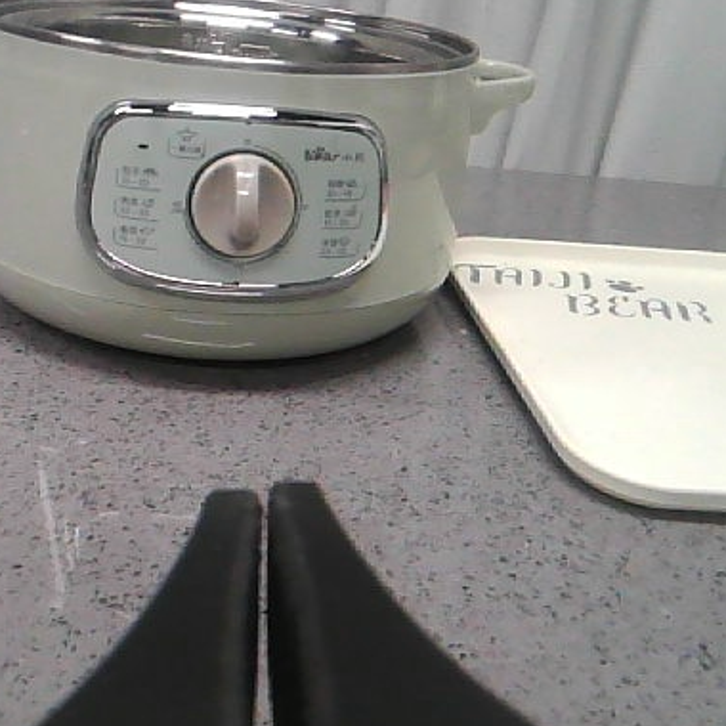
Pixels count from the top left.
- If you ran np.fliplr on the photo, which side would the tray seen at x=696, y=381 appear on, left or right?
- Left
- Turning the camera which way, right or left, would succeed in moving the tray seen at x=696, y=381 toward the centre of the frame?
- Right
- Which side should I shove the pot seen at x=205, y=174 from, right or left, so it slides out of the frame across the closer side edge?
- Right
